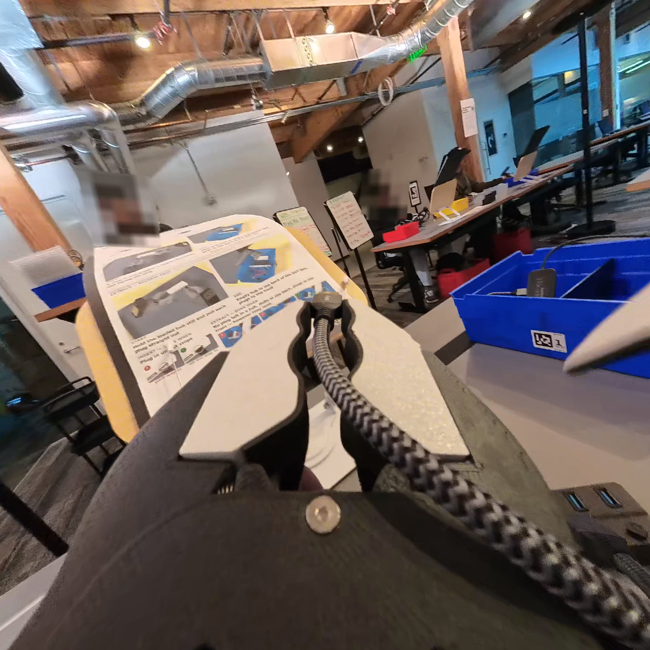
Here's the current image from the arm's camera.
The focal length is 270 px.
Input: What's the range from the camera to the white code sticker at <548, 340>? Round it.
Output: That's 0.4 metres.
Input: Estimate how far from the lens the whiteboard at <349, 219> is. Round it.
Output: About 1.7 metres from the camera.
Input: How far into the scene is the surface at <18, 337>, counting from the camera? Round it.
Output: 3.2 metres, roughly.
